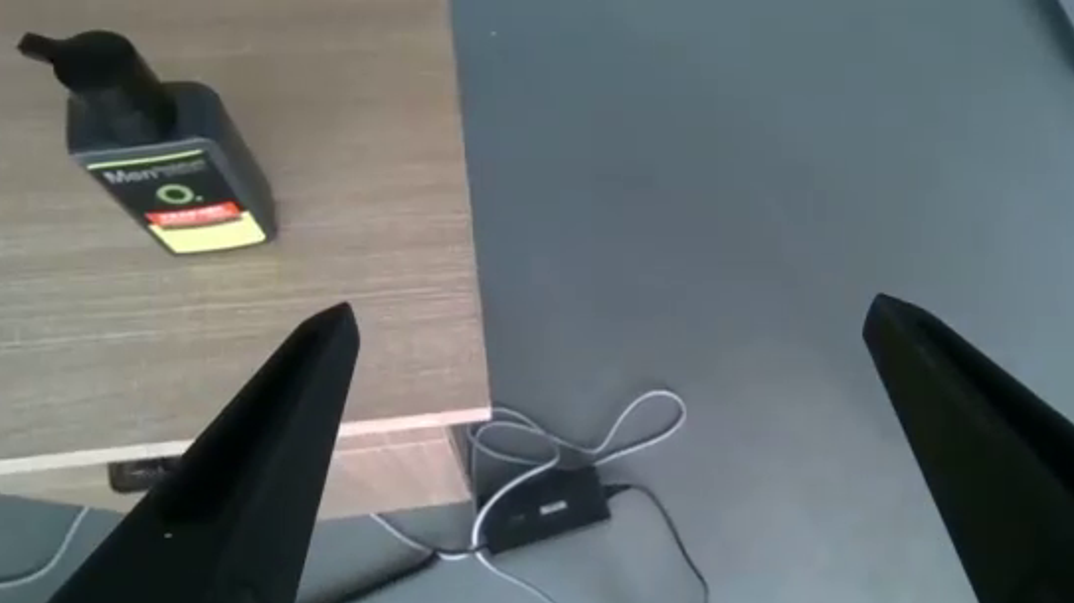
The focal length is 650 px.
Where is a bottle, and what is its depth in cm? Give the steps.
Location: (157, 147)
Endpoints: (101, 183), (201, 84)
Apparent span = √((201 − 101)² + (183 − 84)²) = 141 px
Physical span ≈ 6.7 cm
Distance from the camera = focal length × physical span / apparent span = 650 × 6.7 / 141 = 30.9 cm
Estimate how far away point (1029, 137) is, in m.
1.43
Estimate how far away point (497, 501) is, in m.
1.03
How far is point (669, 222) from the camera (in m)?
1.25
